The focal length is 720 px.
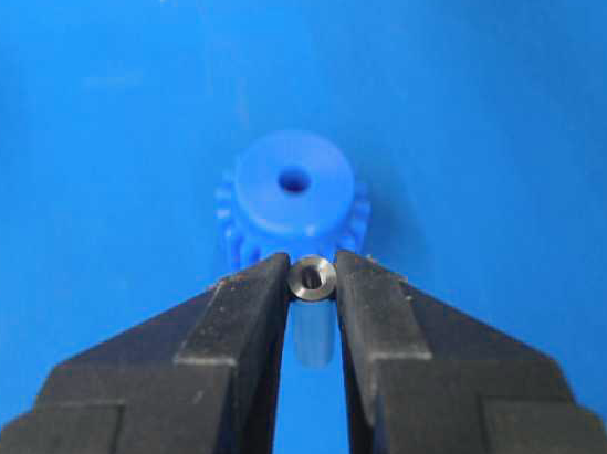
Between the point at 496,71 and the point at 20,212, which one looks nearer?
the point at 20,212

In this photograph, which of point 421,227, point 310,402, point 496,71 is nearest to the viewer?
point 310,402

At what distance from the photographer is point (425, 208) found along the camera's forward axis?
335 millimetres

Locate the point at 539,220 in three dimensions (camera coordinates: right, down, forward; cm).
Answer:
(11.0, -0.3, 33.5)

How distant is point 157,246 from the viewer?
0.318 meters

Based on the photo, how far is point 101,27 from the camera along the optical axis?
383 mm

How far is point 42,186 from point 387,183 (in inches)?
6.27

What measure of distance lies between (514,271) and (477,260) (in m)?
0.017

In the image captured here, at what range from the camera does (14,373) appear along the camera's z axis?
28.5 cm

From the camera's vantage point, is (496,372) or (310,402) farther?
(310,402)

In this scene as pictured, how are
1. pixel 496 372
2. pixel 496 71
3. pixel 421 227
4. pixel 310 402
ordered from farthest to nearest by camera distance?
pixel 496 71
pixel 421 227
pixel 310 402
pixel 496 372

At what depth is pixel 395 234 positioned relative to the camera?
0.327 m

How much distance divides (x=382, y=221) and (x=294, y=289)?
0.178m

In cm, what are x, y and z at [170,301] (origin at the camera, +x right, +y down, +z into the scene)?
(-5.6, 3.1, 30.5)

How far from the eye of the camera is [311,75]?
37.2 cm

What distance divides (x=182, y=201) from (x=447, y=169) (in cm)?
12.7

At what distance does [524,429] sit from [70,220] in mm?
281

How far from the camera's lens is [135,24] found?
384 millimetres

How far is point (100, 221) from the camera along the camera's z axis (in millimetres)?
323

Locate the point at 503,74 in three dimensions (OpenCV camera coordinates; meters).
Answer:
(0.106, -0.080, 0.380)

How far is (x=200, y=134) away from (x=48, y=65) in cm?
8.9

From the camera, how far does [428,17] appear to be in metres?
0.398
